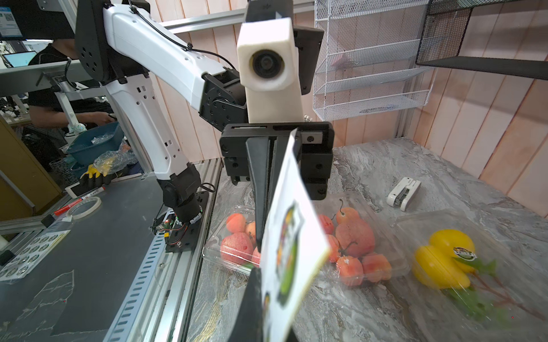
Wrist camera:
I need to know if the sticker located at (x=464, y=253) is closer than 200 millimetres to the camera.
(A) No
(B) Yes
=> (A) No
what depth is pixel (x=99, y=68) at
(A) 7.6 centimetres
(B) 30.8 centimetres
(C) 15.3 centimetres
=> (B) 30.8 centimetres
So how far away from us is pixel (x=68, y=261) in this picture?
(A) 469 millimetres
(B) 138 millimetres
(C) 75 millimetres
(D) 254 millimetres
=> (A) 469 millimetres
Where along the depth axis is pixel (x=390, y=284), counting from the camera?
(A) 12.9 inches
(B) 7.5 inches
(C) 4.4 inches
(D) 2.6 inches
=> (A) 12.9 inches
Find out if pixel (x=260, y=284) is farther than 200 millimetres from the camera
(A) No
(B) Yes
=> (A) No
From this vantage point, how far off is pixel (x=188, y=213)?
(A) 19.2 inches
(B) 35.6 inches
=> (A) 19.2 inches
